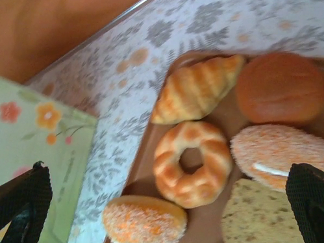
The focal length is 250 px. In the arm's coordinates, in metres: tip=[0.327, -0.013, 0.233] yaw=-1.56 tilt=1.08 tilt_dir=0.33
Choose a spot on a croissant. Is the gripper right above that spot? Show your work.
Croissant: pixel (197, 88)
Spot straight below the gripper: (271, 212)
Offset right in the picture ≈ -0.055 m
Offset up in the picture ≈ 0.144 m
Picture right, in the arm's axes = (cos(yaw), sin(yaw)) = (cos(-1.56), sin(-1.56)) = (0.011, -1.000)
Picture up, in the arm's axes = (-sin(yaw), cos(yaw)) = (1.000, 0.011)
Move = offset right × picture right + offset up × picture up = -0.055 × (0.011, -1.000) + 0.144 × (1.000, 0.011) = (0.143, 0.057) m
New position = tip + move = (0.327, -0.013) + (0.143, 0.057) = (0.470, 0.044) m
Distance to move = √(0.143² + 0.057²) = 0.154 m
Lined up (within 0.02 m)? 0.154 ≥ 0.02, so no
